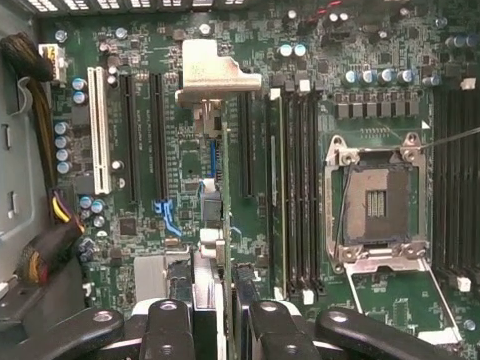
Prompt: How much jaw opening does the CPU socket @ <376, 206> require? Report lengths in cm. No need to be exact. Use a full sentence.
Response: For the CPU socket @ <376, 206>, the width is 8cm.

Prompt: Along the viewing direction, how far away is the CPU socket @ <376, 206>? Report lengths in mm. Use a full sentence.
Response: The CPU socket @ <376, 206> sits 289mm from the camera.

